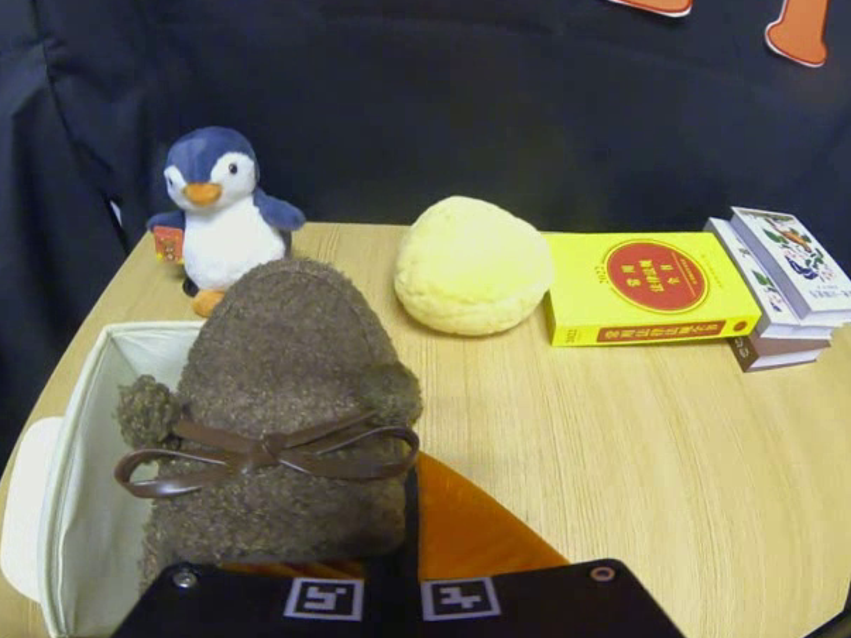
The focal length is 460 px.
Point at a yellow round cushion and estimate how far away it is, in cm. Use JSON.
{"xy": [470, 264], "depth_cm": 43.3}
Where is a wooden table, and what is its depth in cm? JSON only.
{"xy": [693, 476], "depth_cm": 33.5}
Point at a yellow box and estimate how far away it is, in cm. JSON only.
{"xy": [648, 285], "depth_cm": 48.7}
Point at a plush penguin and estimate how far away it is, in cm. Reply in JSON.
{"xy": [220, 215], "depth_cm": 46.6}
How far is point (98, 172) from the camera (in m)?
0.764
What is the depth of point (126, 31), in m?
0.605
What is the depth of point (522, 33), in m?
0.535
